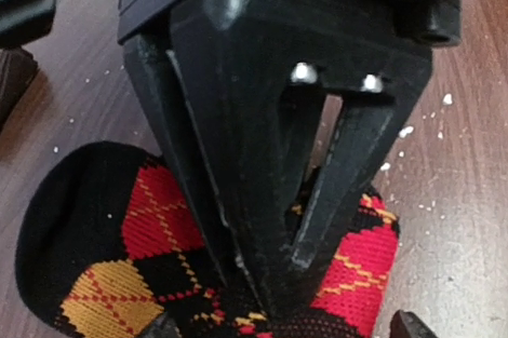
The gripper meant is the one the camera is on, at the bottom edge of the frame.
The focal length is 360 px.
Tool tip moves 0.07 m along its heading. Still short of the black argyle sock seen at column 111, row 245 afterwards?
no
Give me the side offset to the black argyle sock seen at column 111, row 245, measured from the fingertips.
0.066 m to the left or so.
